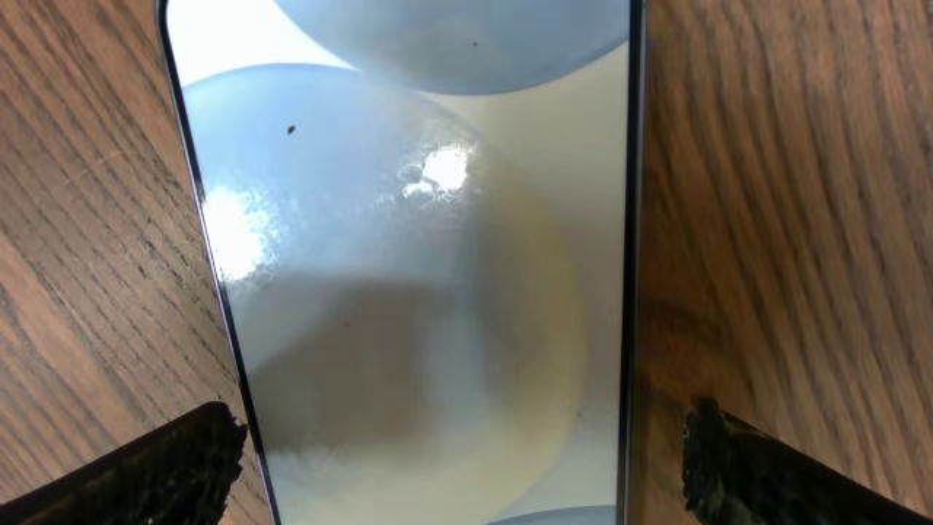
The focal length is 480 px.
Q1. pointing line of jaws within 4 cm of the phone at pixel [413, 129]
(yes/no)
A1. No

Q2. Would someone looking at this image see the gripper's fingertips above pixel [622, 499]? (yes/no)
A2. Yes.

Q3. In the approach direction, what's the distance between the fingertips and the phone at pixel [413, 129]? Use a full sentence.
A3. Depth-wise, along the approach, the phone at pixel [413, 129] lies in front of the fingers by 0.7 cm.

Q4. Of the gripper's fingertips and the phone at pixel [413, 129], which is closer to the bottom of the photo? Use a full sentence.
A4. The gripper's fingertips are nearer the bottom of the photo than the phone at pixel [413, 129].

